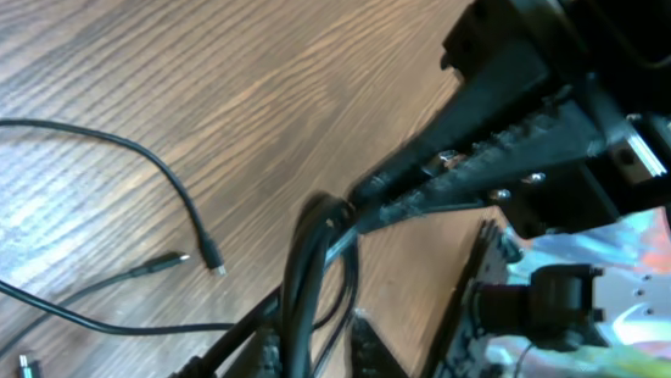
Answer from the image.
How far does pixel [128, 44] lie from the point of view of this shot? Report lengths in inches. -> 11.8 inches
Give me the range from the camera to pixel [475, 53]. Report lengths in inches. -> 6.6 inches
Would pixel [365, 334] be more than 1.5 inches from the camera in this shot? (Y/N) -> Y
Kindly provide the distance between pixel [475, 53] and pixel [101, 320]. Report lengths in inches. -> 10.6 inches
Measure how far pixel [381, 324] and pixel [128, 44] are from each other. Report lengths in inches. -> 14.1 inches
